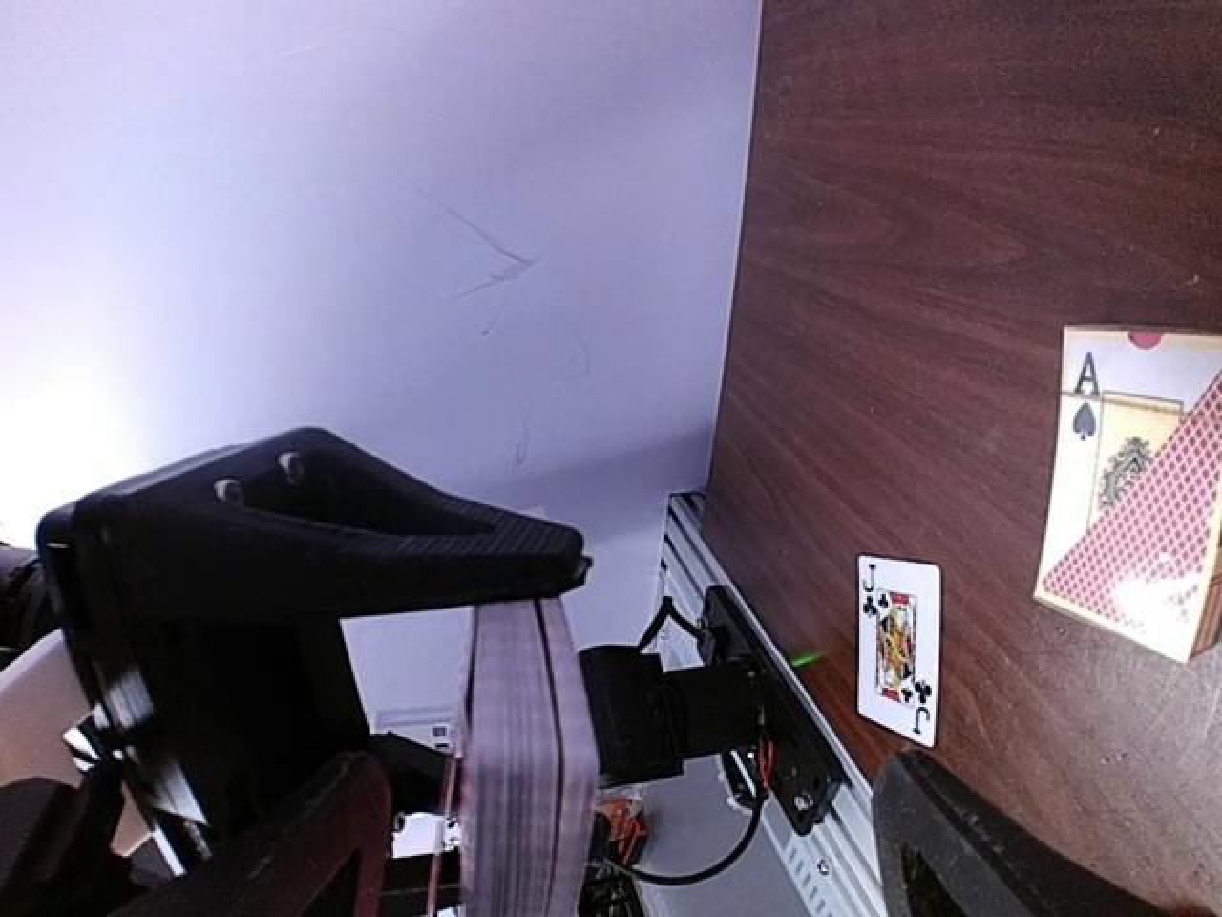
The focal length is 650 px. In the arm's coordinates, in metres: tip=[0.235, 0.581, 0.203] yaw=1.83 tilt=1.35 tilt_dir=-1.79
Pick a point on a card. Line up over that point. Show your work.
Card: at (898, 591)
Spot straight below the gripper: (1181, 643)
Error right in the picture ≈ -0.161 m
Error up in the picture ≈ -0.004 m
Picture right, in the arm's axes = (cos(yaw), sin(yaw)) = (cos(1.83), sin(1.83)) = (-0.256, 0.967)
Picture up, in the arm's axes = (-sin(yaw), cos(yaw)) = (-0.967, -0.256)
Move = error right × picture right + error up × picture up = -0.161 × (-0.256, 0.967) + (-0.004) × (-0.967, -0.256) = (0.045, -0.155) m
Goal = tip + move = (0.235, 0.581) + (0.045, -0.155) = (0.280, 0.426) m
Length of the move = √(0.045² + (-0.155)²) = 0.161 m
Lined up before the move (within 0.02 m)? 0.161 ≥ 0.02, so no
